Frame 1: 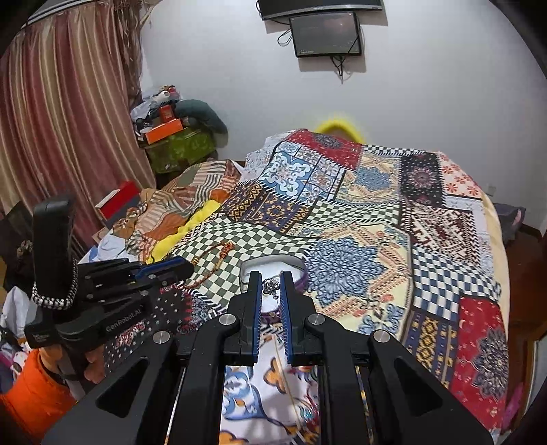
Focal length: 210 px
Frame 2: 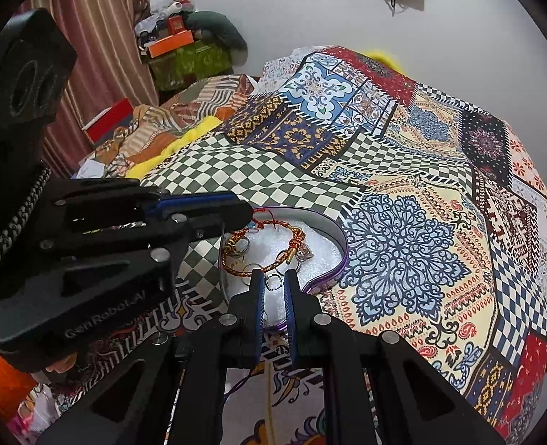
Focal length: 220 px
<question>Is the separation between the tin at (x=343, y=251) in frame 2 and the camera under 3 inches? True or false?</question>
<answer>false</answer>
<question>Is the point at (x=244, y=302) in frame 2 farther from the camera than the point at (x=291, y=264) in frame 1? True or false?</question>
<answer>false</answer>
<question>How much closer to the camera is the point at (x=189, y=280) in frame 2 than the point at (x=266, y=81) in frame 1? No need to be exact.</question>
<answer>40 inches</answer>
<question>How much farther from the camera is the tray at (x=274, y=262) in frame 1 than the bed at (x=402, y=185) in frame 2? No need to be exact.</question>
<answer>4 inches</answer>
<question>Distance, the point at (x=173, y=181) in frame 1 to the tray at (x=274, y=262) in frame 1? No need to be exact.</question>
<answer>41 inches</answer>
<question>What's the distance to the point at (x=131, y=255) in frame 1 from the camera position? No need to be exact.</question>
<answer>26 inches</answer>
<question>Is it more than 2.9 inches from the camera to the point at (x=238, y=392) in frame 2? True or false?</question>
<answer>true</answer>
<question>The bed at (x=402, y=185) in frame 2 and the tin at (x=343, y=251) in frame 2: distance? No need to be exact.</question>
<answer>5 inches</answer>
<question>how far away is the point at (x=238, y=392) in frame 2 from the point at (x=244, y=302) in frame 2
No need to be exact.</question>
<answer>3 inches</answer>
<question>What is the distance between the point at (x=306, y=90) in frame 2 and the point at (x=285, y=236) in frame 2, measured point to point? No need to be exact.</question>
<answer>12 inches</answer>
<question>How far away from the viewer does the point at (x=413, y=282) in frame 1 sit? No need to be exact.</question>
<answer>9 inches</answer>
